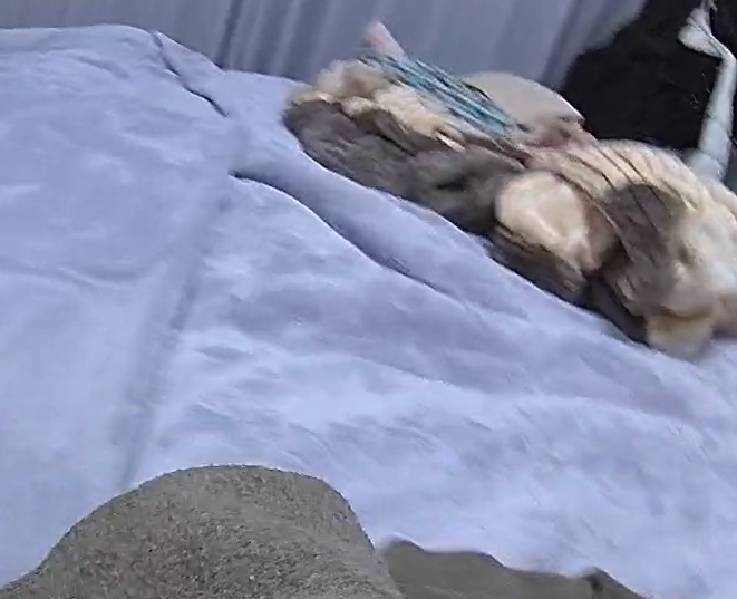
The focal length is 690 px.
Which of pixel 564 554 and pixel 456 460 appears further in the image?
pixel 456 460

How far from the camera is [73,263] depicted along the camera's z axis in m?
0.479

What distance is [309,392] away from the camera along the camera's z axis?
40.7cm

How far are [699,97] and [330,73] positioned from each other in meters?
0.977

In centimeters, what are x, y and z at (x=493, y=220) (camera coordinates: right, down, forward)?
(13.2, -8.9, 73.7)

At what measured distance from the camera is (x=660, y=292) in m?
0.605

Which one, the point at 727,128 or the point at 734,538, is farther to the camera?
the point at 727,128

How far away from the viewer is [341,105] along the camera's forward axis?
995mm

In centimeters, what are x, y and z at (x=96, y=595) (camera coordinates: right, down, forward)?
(-6.2, 6.2, 13.4)

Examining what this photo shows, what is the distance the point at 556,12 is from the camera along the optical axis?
5.598 ft

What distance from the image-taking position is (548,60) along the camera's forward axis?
1.778 m

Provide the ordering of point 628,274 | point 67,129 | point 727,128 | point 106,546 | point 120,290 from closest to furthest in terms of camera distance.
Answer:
point 106,546 < point 120,290 < point 628,274 < point 67,129 < point 727,128

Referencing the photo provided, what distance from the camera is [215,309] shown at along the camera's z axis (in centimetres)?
49.1

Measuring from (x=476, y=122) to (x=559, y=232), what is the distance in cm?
40.3

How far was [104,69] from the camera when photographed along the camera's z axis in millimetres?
1038

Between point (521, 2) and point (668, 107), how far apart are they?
46.1 centimetres

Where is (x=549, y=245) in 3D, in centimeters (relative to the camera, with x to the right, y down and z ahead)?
(17.5, -5.7, 66.4)

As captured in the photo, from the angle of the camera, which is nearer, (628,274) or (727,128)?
(628,274)

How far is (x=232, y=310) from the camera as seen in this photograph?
0.492 m

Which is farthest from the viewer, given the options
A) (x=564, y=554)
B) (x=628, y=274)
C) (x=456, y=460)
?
(x=628, y=274)

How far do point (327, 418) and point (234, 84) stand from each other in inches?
37.52

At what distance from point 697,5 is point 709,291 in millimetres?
1401

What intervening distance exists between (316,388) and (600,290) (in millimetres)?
369
